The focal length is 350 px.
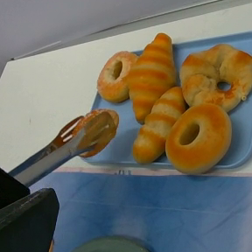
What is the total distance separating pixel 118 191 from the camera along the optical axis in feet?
1.703

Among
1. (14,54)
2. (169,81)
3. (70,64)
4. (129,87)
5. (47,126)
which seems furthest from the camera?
(14,54)

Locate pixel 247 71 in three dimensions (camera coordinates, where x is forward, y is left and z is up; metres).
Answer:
(0.465, -0.166, 0.075)

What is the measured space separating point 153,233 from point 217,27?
347mm

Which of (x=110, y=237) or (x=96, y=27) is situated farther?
(x=96, y=27)

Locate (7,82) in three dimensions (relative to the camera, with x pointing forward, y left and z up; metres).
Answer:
(0.893, 0.293, 0.107)

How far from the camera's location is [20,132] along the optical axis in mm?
754

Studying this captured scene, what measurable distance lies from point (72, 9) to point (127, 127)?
319 millimetres

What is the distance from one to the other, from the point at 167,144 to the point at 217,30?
0.766 feet

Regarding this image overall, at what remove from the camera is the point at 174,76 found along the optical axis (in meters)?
0.544

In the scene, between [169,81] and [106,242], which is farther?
[169,81]

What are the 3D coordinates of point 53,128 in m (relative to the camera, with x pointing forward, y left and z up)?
(0.692, 0.140, -0.005)

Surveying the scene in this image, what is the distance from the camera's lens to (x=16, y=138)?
754 mm

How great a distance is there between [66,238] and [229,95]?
0.327 metres

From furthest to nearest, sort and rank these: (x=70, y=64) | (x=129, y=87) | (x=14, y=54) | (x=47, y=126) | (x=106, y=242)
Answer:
1. (x=14, y=54)
2. (x=70, y=64)
3. (x=47, y=126)
4. (x=129, y=87)
5. (x=106, y=242)

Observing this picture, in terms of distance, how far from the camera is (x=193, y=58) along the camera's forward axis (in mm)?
497

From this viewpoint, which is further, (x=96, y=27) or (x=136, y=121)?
(x=96, y=27)

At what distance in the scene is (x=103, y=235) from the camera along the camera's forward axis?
0.495m

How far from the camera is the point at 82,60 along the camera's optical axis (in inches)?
29.39

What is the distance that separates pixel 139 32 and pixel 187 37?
0.383ft

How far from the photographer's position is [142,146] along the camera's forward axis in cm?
48.7

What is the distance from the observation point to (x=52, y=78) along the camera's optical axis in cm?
78.4

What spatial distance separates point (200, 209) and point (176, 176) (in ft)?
0.208
